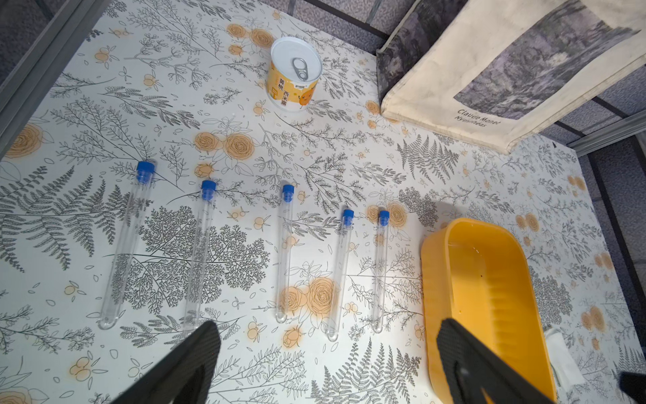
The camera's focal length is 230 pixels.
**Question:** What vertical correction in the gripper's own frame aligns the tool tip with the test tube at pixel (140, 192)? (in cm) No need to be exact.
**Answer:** down: 2

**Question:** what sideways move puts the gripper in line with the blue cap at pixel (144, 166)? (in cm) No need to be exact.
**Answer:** left: 21

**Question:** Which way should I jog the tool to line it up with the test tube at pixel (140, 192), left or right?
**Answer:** left

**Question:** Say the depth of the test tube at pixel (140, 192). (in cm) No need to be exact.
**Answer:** 26

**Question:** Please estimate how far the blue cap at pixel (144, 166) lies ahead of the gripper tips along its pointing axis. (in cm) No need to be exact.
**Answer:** 18

